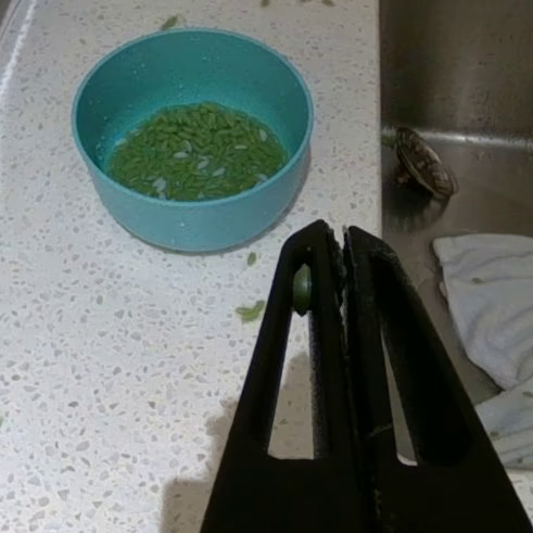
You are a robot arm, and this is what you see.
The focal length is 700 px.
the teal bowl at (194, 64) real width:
10 cm
